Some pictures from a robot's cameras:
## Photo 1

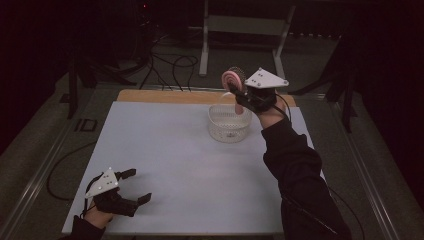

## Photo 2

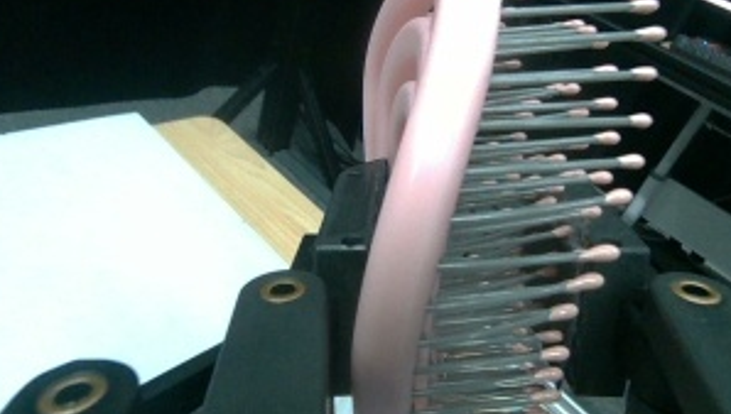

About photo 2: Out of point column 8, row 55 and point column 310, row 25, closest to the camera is point column 8, row 55.
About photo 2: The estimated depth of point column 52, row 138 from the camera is 522 millimetres.
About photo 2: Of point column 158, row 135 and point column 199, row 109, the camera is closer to point column 158, row 135.
